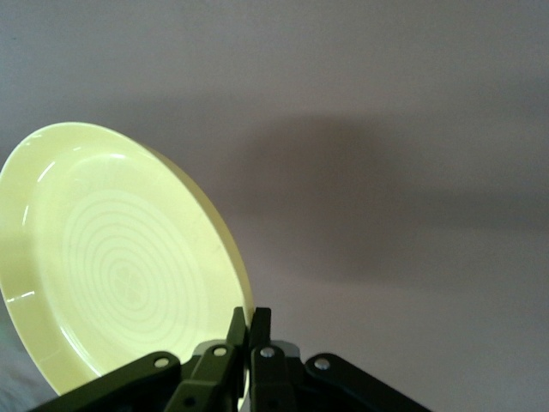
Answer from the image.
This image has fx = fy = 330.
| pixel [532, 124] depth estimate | 28.3 cm |
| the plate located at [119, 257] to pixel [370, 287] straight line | 30.1 cm |
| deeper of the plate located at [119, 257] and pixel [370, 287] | pixel [370, 287] |
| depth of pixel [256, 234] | 41.3 cm |
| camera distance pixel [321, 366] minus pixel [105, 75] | -26.3 cm |
